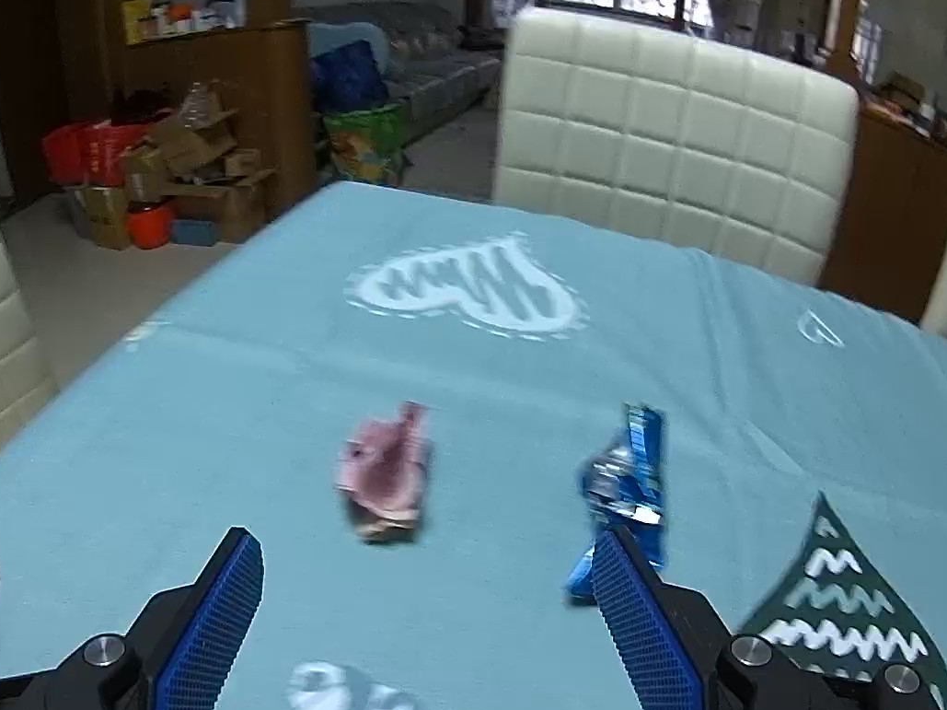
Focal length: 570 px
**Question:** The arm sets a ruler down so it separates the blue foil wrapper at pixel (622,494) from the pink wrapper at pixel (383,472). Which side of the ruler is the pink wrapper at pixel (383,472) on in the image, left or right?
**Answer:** left

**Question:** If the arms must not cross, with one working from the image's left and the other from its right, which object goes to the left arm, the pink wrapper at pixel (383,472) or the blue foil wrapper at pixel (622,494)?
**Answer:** the pink wrapper

